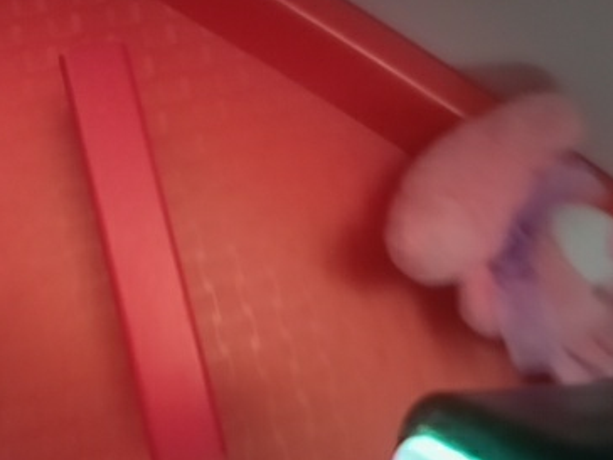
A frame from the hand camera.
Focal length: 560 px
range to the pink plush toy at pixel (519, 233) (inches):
5
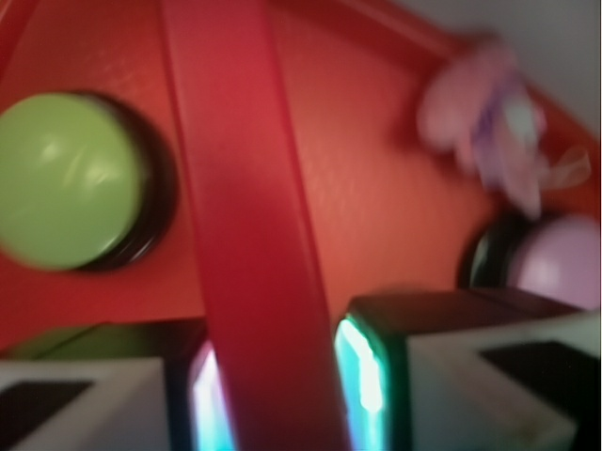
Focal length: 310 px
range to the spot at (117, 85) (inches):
6
